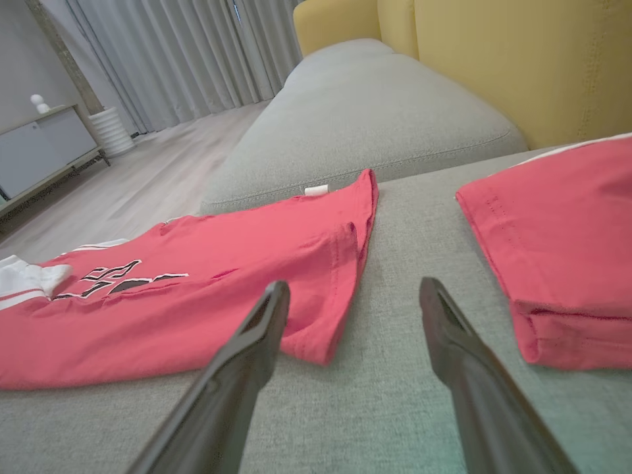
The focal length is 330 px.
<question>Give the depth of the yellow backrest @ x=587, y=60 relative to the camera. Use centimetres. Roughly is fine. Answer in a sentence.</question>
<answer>It's about 38 cm away.</answer>
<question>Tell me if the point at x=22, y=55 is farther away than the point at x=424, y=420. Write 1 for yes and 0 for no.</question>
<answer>1</answer>
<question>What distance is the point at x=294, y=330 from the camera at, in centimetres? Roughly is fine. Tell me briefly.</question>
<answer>Maybe 18 cm.</answer>
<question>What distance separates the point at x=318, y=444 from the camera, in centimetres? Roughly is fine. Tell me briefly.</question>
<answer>About 13 cm from the camera.</answer>
